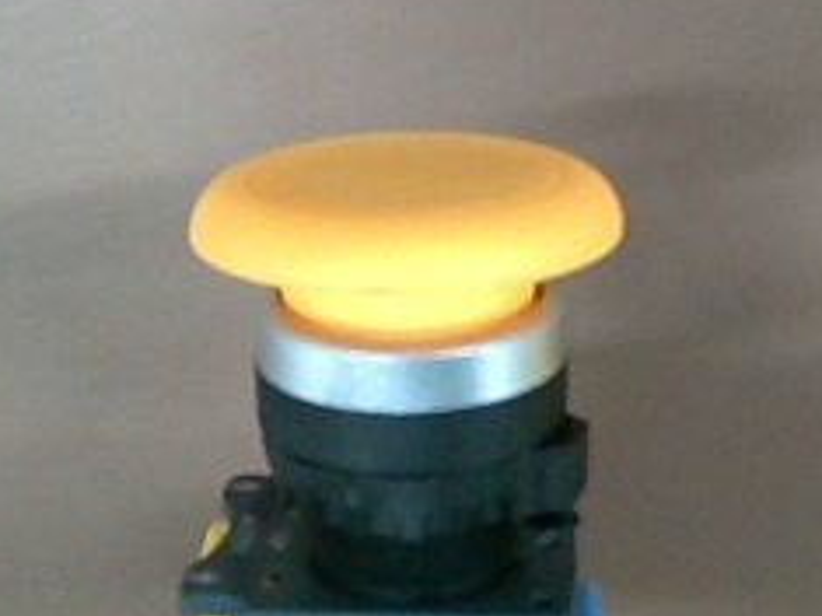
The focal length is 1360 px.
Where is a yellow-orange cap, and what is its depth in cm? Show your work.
Location: (404, 239)
Edges: (190, 238), (617, 238)
Apparent span = 617 − 190 = 427 px
Actual span ≈ 3.9 cm
Depth = focal length × actual span / apparent span = 1360 × 3.9 / 427 = 12.4 cm
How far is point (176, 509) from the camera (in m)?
0.21
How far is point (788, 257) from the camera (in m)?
0.20
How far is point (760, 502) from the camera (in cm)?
21.4
